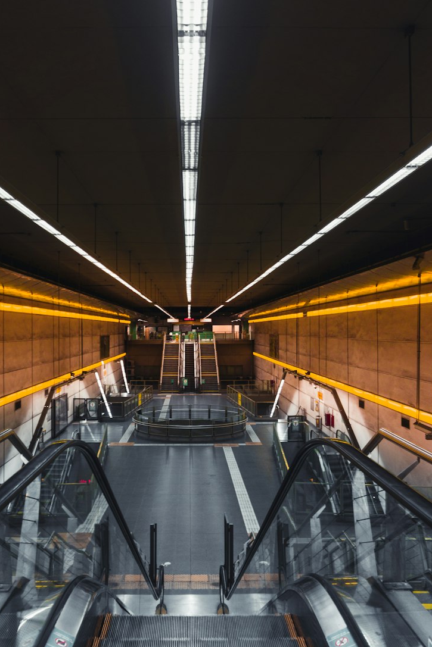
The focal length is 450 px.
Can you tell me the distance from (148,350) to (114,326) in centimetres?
665

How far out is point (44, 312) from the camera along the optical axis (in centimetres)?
1439

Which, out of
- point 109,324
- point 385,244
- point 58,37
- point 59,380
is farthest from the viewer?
point 109,324

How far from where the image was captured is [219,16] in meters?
3.20

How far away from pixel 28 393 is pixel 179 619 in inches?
454

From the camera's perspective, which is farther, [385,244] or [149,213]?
[385,244]

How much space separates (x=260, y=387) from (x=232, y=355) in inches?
363

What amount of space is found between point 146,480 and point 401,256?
8061mm

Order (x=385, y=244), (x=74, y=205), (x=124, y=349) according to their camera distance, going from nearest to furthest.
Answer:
(x=74, y=205)
(x=385, y=244)
(x=124, y=349)

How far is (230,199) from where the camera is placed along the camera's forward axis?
7.56 meters

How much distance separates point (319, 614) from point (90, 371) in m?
21.0

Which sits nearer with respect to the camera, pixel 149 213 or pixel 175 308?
pixel 149 213

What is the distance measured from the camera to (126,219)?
28.6ft

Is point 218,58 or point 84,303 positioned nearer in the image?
point 218,58

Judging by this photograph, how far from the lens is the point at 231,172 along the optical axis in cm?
633

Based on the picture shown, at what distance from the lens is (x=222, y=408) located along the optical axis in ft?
68.5

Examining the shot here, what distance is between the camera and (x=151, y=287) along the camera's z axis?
20.5 metres

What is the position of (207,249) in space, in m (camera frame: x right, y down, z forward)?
(-0.25, -1.92, 11.68)

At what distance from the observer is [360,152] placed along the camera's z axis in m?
5.64

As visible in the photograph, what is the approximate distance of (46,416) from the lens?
52.9 feet

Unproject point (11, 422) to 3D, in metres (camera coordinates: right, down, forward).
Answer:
(-5.94, 2.89, 12.72)

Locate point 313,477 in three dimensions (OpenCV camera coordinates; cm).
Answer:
(205, 327, 962)

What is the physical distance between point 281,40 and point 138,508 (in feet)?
29.2
